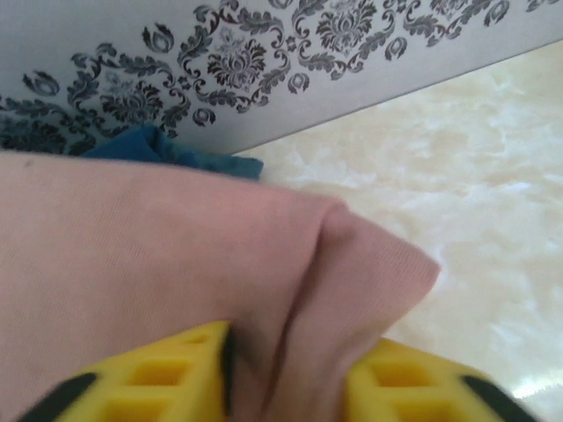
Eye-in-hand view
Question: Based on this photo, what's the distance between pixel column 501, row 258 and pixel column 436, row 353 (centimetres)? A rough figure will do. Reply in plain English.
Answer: Straight-line distance, pixel column 501, row 258 to pixel column 436, row 353: 6 cm.

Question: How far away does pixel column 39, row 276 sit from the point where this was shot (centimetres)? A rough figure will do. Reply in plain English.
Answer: The estimated depth of pixel column 39, row 276 from the camera is 10 cm.

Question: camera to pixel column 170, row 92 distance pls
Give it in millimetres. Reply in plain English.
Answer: From the lens, pixel column 170, row 92 is about 185 mm away.

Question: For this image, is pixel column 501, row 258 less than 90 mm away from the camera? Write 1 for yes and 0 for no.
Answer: 0

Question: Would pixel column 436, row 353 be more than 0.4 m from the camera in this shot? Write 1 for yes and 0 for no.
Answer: 0

